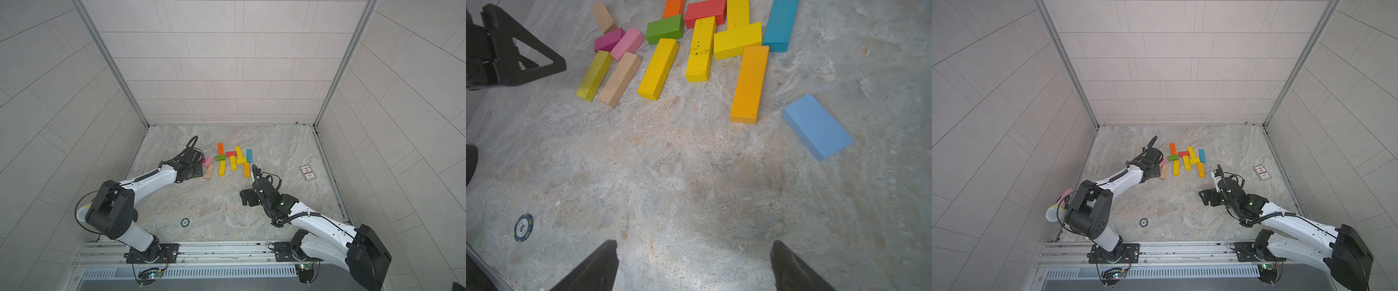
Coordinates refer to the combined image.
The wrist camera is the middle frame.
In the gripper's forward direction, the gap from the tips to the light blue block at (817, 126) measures 93 mm.
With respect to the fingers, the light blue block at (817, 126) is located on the right.
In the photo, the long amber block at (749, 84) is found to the right of the gripper.
